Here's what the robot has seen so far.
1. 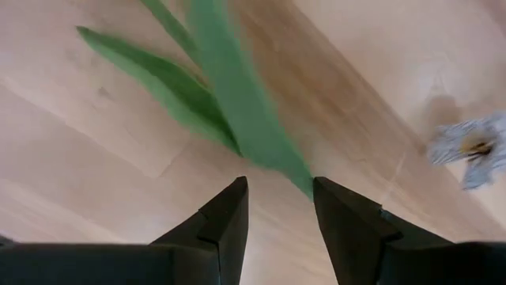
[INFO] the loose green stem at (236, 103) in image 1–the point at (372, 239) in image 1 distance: 7.0 centimeters
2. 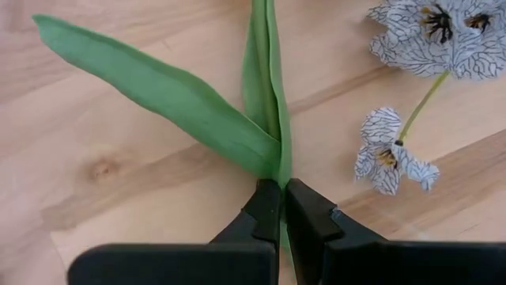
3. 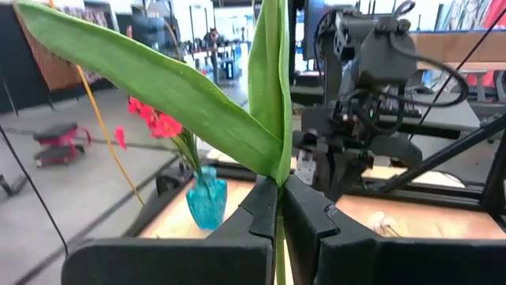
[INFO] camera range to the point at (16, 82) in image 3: 437.3 centimeters
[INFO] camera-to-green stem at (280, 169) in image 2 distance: 10.1 centimeters
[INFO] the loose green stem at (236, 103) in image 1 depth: 10.6 centimeters
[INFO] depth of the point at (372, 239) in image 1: 6.0 centimeters
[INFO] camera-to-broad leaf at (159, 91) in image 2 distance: 10.2 centimeters
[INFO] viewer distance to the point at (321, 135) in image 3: 36.3 centimeters
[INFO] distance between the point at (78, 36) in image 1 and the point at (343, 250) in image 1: 11.8 centimeters
